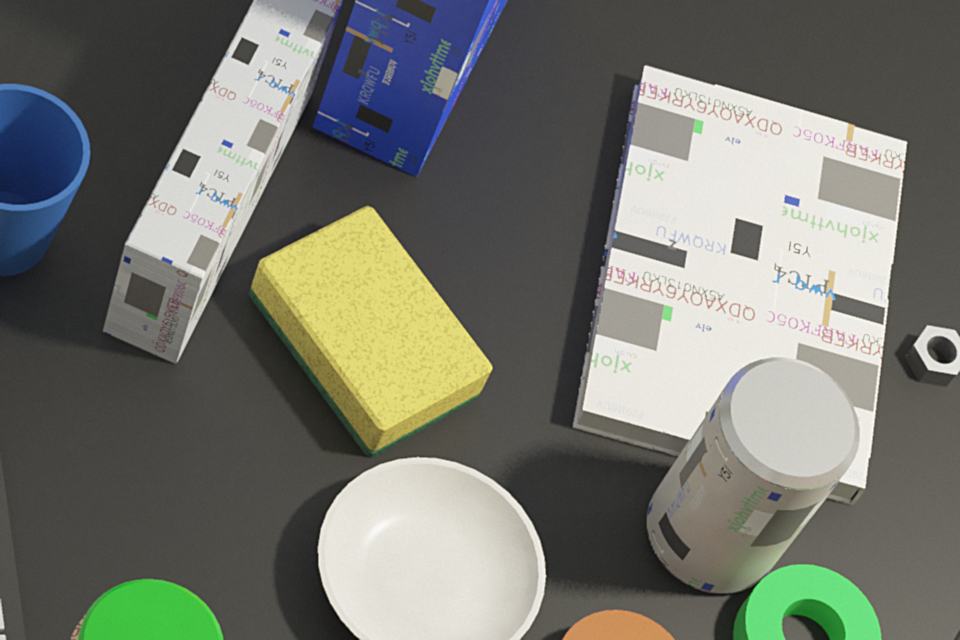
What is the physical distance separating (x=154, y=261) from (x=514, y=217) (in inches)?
8.88

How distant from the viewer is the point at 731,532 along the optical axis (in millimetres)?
1302

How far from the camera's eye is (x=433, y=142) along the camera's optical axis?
4.710ft

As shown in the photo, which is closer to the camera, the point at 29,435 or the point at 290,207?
the point at 29,435

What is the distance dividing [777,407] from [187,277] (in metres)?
0.27

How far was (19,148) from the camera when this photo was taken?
1346 mm

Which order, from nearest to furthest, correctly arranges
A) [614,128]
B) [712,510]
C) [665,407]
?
[712,510] → [665,407] → [614,128]

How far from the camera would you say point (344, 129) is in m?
1.43

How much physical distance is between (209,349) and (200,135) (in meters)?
0.11

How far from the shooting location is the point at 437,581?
1323mm

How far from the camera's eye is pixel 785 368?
4.212ft

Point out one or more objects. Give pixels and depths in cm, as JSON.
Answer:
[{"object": "can", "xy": [752, 474], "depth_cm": 125.9}, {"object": "book", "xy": [738, 260], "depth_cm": 143.4}]

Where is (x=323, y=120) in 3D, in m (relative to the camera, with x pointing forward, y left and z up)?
(1.427, 0.078, 0.100)

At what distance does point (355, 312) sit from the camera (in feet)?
4.43

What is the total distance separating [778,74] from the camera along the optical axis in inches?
59.96

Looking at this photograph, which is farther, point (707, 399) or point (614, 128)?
point (614, 128)

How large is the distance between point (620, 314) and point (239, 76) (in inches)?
8.73

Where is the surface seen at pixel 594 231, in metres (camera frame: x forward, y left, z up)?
(1.445, -0.058, 0.045)
